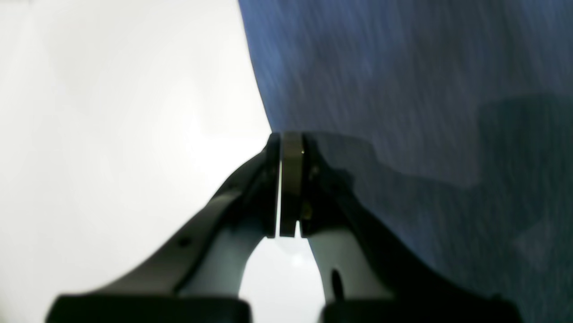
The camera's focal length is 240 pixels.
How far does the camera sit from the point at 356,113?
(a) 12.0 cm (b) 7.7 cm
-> a
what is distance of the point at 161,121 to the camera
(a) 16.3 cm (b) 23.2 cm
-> a
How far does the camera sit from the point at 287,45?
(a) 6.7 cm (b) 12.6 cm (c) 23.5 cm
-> b
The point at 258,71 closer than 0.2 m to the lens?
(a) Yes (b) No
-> a
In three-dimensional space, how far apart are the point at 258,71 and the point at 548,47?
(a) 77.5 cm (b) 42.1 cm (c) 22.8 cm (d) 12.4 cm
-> d
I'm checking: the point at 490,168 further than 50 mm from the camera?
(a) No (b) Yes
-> b
